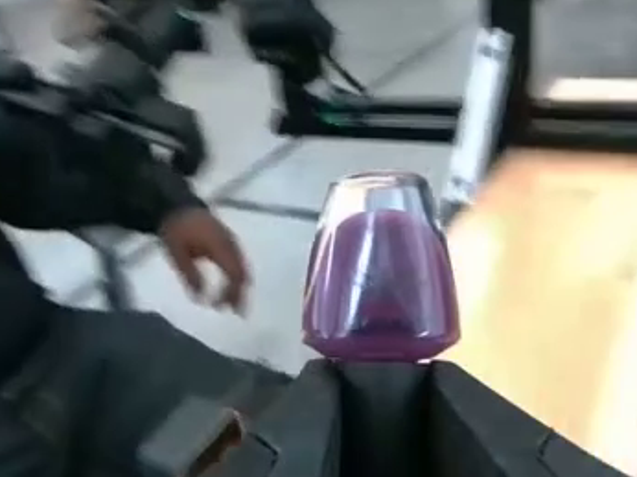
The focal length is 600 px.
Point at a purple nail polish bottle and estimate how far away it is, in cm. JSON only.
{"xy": [380, 291], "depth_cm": 9.2}
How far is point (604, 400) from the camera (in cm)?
30.3
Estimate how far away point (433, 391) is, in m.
0.092
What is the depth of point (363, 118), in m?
0.653
